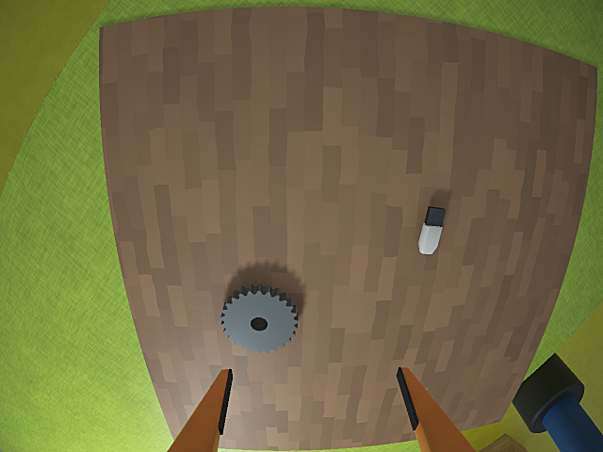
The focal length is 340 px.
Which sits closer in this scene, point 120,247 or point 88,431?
point 120,247

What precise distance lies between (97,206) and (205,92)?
0.111 meters

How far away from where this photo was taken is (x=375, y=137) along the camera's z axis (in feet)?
0.659

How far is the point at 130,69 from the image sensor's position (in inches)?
7.02

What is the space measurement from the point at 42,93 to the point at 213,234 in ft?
3.623

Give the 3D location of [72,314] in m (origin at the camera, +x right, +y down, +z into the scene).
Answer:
(-0.197, 0.077, 0.238)

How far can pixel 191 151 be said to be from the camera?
19.9cm

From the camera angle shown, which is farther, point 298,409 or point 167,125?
point 298,409

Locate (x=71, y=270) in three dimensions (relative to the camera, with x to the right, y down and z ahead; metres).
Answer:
(-0.183, 0.036, 0.224)

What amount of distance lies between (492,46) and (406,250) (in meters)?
0.156

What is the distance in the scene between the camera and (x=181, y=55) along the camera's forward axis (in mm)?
178

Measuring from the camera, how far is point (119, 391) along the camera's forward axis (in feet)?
0.882

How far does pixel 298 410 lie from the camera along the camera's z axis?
0.910ft

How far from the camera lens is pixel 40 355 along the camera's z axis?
0.255 m

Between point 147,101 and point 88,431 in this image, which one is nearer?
point 147,101

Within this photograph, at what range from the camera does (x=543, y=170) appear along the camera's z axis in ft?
0.693

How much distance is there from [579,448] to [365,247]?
1.123ft
